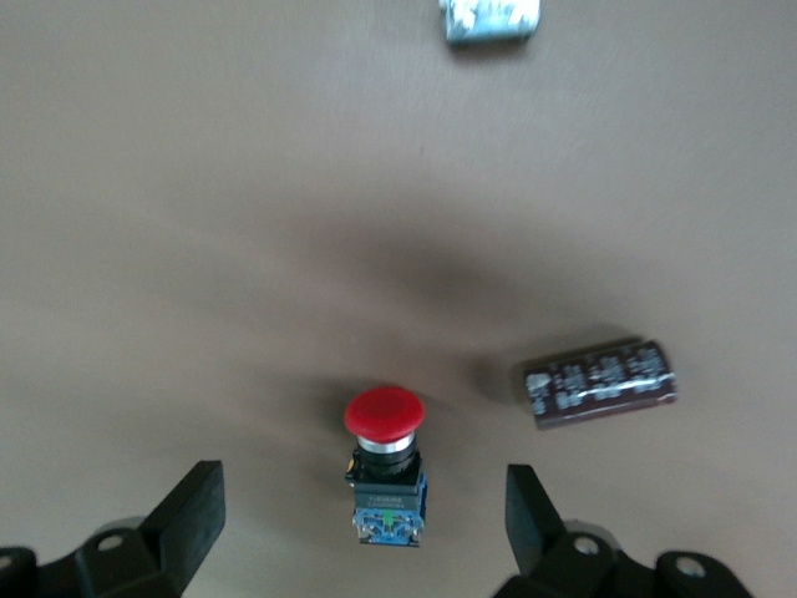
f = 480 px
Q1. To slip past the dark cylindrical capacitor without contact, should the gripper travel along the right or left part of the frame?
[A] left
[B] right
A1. [A] left

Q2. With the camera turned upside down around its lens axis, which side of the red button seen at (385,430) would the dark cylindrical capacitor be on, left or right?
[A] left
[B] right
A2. [A] left

